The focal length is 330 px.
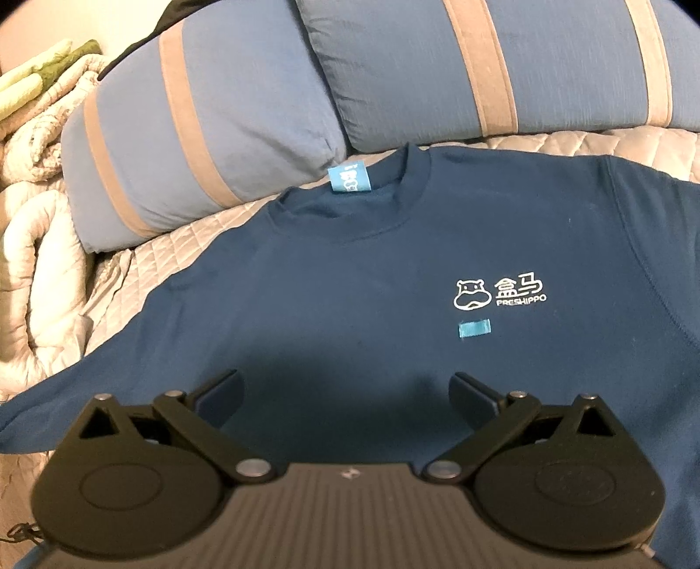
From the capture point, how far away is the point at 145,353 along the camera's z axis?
27.6cm

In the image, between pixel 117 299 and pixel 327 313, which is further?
pixel 117 299

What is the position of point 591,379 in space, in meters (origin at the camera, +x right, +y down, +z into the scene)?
(0.128, 0.044, 0.134)

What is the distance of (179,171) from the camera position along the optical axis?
387 millimetres

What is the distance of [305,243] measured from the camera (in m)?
0.29

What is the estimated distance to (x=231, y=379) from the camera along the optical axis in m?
0.11

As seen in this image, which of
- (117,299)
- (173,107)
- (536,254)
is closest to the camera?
(536,254)

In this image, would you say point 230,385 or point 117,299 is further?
point 117,299

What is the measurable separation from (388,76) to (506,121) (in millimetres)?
130

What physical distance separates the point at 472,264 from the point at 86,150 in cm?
60.1

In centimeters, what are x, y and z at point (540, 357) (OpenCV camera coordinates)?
(10.5, 3.3, 15.6)

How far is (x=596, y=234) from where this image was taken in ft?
0.58

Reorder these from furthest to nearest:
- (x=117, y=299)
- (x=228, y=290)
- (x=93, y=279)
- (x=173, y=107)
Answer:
(x=93, y=279)
(x=117, y=299)
(x=173, y=107)
(x=228, y=290)

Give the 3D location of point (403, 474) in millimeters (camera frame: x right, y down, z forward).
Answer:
(10, 34, 55)

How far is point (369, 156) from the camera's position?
1.190 ft

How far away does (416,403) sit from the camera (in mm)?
170

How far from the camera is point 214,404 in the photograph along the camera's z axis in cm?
9.8

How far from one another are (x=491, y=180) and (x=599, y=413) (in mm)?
226

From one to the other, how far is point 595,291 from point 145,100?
1.787ft

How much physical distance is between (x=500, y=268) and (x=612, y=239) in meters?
0.09

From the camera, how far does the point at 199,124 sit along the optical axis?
344 millimetres

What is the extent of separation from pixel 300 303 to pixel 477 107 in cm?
26.0

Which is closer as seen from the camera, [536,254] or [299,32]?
[536,254]
